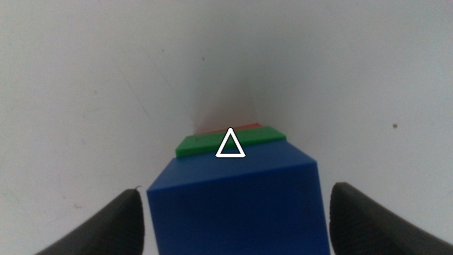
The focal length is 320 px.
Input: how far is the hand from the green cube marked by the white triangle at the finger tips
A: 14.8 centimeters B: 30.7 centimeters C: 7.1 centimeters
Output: C: 7.1 centimeters
